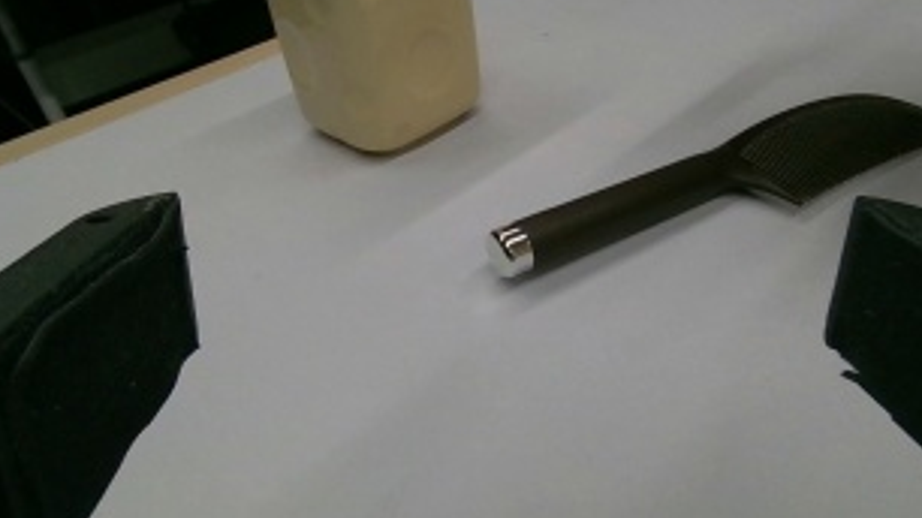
Q: If every pixel's x is replaced by image width minus x, does the dark brown comb then sit to the left or right of the handle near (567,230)?
A: left
Q: In this frame rotated by 180 degrees, is the dark brown comb to the right or left of the handle?
A: left
